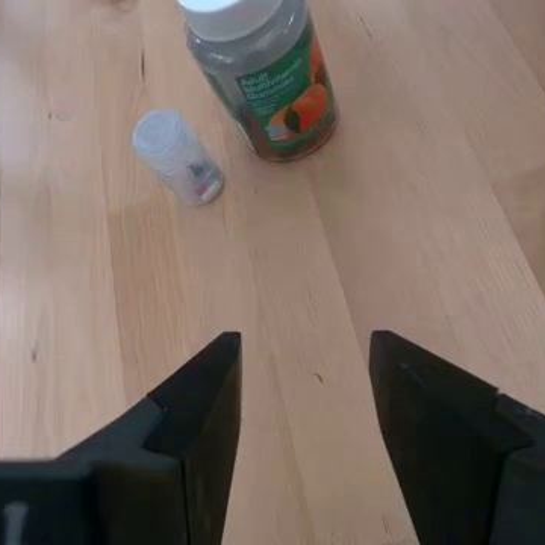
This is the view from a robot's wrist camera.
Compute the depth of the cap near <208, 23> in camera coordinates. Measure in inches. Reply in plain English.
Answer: The z-distance from the camera to the cap near <208, 23> is 9 in.
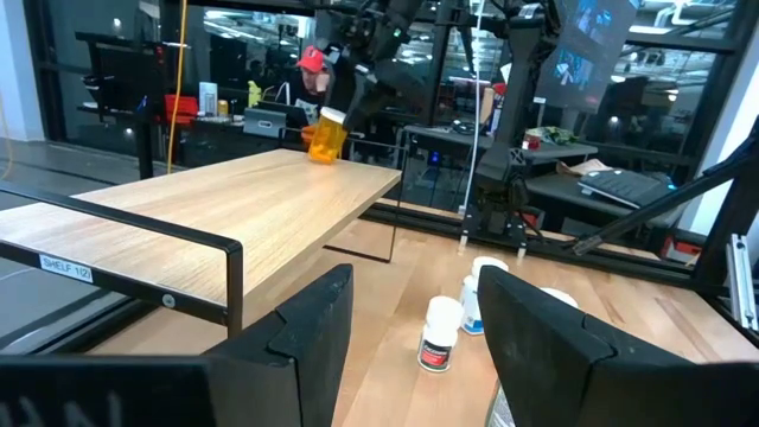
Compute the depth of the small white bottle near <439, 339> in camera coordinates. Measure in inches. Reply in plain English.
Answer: The z-distance from the camera to the small white bottle near <439, 339> is 14 in.
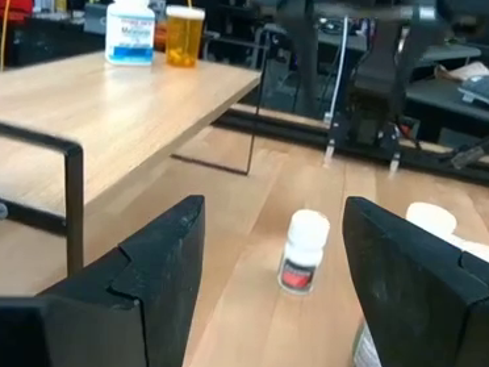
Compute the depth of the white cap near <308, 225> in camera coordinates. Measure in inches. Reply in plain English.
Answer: The z-distance from the camera to the white cap near <308, 225> is 14 in.
